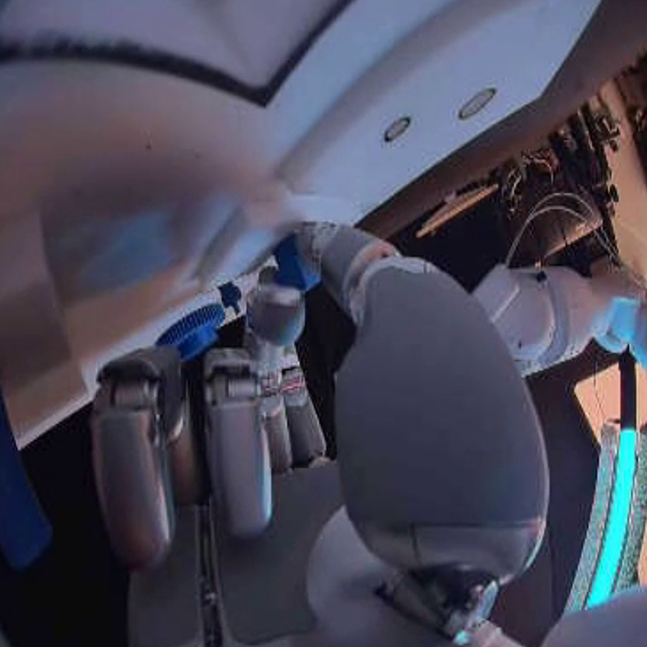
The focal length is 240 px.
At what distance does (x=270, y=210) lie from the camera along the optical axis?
95 mm

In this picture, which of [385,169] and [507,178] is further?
[507,178]

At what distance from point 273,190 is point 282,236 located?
1.25 inches

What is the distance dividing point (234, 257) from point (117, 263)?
51mm

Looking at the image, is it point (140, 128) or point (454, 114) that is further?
point (454, 114)

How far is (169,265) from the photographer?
0.086m

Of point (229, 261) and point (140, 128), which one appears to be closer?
point (140, 128)

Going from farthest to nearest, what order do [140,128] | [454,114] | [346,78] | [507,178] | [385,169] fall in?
1. [507,178]
2. [385,169]
3. [454,114]
4. [346,78]
5. [140,128]

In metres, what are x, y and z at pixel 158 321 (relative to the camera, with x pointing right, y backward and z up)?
(-0.105, -0.131, 0.001)

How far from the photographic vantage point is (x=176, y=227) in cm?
7.0

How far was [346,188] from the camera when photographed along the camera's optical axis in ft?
0.369

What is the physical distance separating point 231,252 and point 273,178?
0.032m

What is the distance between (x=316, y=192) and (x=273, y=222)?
21mm

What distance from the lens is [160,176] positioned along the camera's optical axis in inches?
1.86

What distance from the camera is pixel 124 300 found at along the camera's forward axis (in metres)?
0.082

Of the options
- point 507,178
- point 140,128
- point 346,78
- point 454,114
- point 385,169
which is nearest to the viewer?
point 140,128

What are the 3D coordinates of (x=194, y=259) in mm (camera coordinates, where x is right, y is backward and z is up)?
(-58, -98, 23)

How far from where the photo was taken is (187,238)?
80mm

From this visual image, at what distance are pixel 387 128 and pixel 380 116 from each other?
0.035 feet

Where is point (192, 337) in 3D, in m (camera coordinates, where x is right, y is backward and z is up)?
(-0.101, -0.169, -0.009)

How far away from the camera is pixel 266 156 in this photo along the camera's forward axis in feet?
0.224

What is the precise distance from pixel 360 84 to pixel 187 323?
159 mm

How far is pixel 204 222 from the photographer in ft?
0.259
